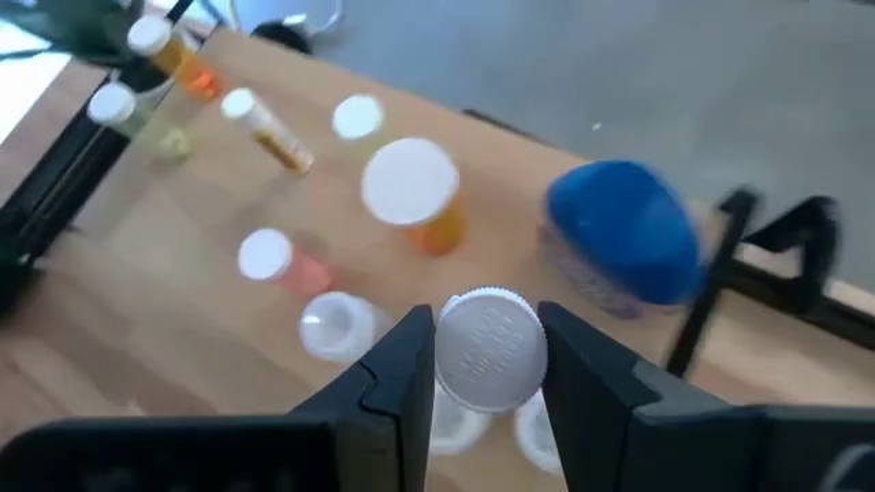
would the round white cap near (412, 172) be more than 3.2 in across No
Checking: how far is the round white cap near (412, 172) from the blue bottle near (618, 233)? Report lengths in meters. 0.100
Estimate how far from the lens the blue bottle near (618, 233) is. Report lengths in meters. 0.162
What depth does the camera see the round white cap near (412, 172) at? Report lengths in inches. 8.5
